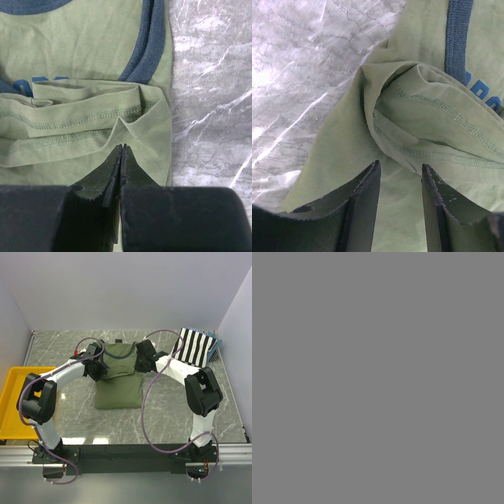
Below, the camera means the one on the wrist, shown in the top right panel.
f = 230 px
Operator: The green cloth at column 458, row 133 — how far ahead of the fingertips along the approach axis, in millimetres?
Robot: 45 mm
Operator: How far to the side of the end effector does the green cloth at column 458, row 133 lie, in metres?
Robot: right: 0.045 m
